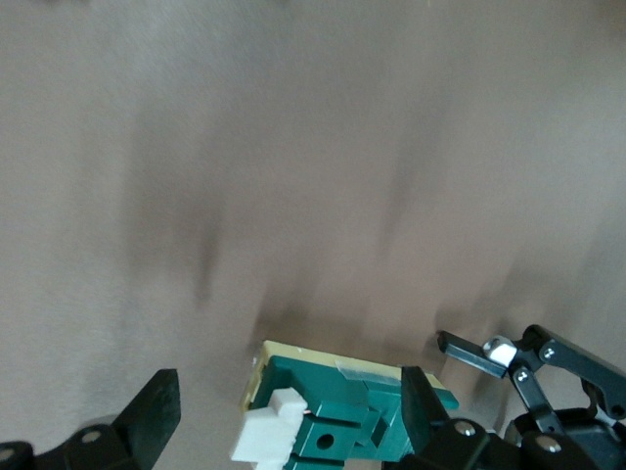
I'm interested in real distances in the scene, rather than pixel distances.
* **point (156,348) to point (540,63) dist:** 26.0 centimeters
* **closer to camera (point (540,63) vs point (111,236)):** Point (111,236)
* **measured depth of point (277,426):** 16.2 centimeters
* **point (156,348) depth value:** 18.8 centimeters
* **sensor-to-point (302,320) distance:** 20.9 centimeters
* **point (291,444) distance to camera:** 16.6 centimeters
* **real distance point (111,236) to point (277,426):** 11.2 centimeters
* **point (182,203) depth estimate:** 17.6 centimeters
